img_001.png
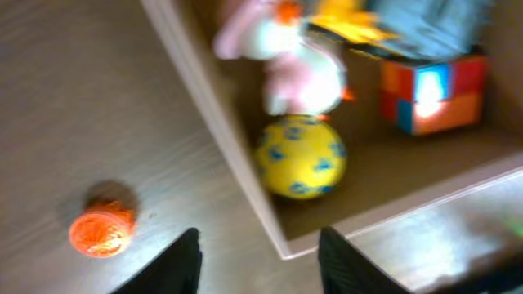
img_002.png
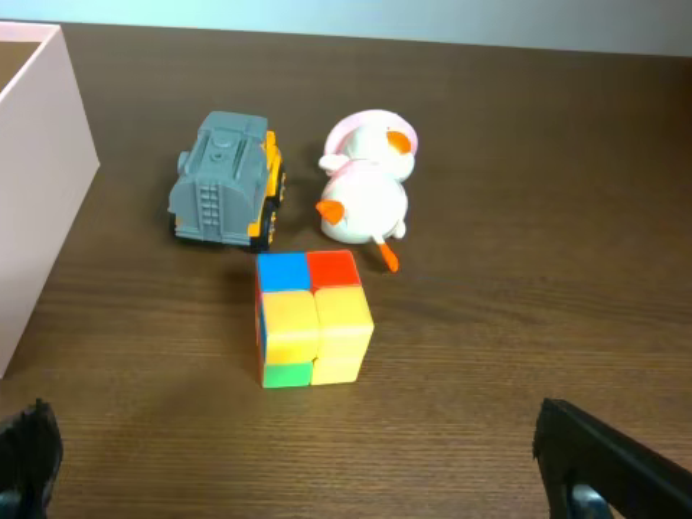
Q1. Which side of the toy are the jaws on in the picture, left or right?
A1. Right.

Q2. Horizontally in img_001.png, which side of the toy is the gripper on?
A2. Left.

